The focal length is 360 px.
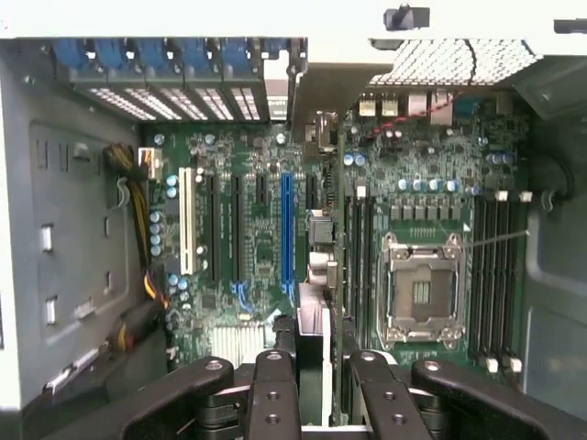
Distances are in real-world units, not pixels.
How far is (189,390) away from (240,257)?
21.1 cm

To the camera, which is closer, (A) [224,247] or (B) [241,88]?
(B) [241,88]

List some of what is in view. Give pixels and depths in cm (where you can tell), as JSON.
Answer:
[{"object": "motherboard", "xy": [257, 257], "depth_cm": 30.5}, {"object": "CPU socket", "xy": [420, 289], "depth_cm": 30.8}, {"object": "gpu", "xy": [326, 91]}]

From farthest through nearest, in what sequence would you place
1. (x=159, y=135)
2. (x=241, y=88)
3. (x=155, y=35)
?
(x=159, y=135) > (x=241, y=88) > (x=155, y=35)

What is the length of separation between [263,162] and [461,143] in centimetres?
16.7

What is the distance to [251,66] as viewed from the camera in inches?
7.39

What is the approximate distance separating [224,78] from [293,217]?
0.137 metres

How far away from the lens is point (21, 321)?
165 mm

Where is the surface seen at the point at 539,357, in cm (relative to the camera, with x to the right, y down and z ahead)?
(20.5, 11.1, 29.6)

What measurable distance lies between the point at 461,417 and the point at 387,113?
0.237 meters

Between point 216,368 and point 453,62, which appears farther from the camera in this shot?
point 453,62

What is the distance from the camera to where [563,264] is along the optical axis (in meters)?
0.272

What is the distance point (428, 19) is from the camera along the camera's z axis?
0.150 m

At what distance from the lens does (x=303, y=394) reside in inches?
4.66

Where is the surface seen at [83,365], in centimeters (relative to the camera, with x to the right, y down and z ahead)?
(-12.2, 8.2, 20.8)

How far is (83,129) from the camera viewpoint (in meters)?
0.215

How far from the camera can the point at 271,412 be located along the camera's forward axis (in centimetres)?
7.7

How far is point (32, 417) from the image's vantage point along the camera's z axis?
16.7cm
